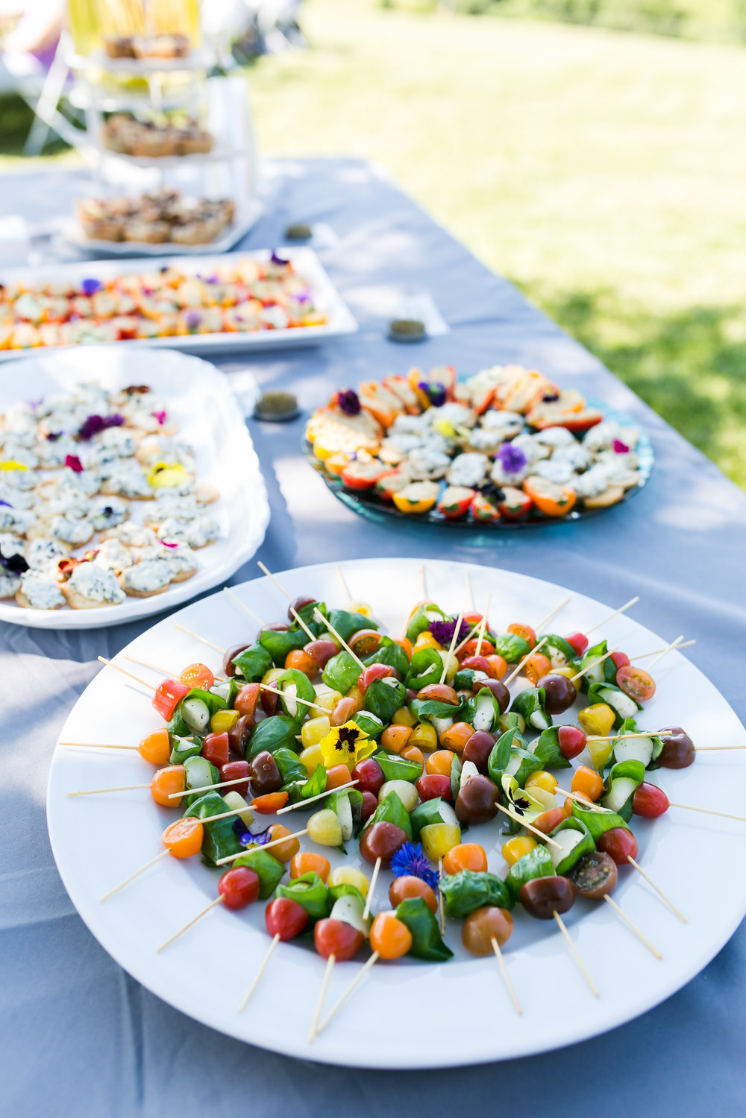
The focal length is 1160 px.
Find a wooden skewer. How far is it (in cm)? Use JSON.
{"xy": [321, 999], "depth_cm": 60.9}
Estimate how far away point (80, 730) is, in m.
0.78
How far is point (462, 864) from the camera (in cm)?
70.3
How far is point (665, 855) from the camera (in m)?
0.70
